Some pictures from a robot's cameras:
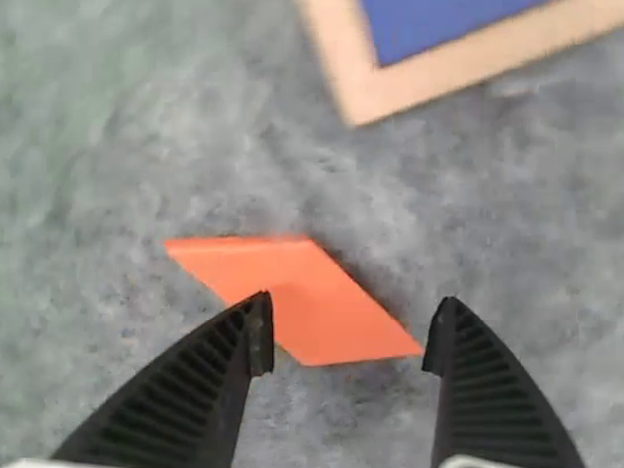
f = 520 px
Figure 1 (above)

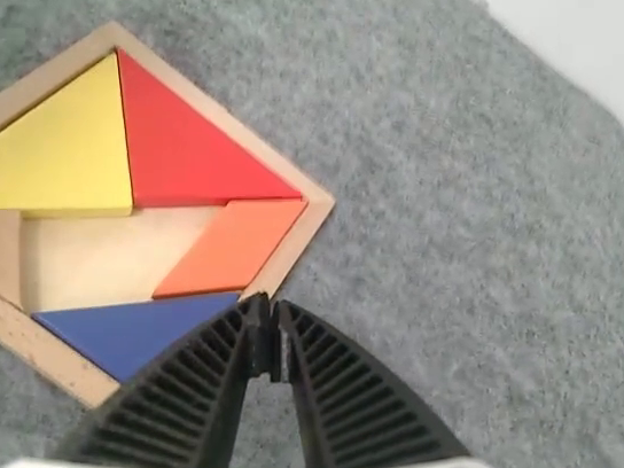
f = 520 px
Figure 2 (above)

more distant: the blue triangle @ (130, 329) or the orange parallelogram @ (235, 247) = the orange parallelogram
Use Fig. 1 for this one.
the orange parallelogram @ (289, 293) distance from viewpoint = 13.0 centimetres
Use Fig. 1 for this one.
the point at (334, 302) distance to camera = 13.4 centimetres
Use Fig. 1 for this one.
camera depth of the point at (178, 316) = 13.6 centimetres
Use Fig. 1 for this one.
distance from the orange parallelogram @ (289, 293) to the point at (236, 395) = 3.2 centimetres
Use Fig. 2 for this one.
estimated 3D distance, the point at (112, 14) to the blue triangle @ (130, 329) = 14.3 centimetres
